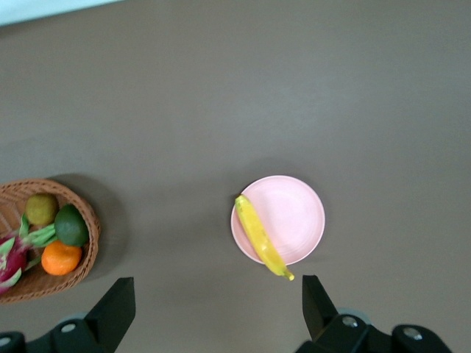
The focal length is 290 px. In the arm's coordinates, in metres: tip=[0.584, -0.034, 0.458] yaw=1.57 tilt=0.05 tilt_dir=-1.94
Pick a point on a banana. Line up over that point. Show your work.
Banana: pixel (252, 226)
Spot straight below the gripper: (240, 184)
Error right in the picture ≈ 0.025 m
Error up in the picture ≈ -0.081 m
Picture right, in the arm's axes = (cos(yaw), sin(yaw)) = (cos(1.57), sin(1.57)) = (0.001, 1.000)
Picture up, in the arm's axes = (-sin(yaw), cos(yaw)) = (-1.000, 0.001)
Move = error right × picture right + error up × picture up = 0.025 × (0.001, 1.000) + (-0.081) × (-1.000, 0.001) = (0.081, 0.025) m
New position = tip + move = (0.584, -0.034) + (0.081, 0.025) = (0.665, -0.009) m
Distance to move = √(0.081² + 0.025²) = 0.085 m
Lined up before moving (within 0.02 m)? 0.085 ≥ 0.02, so no
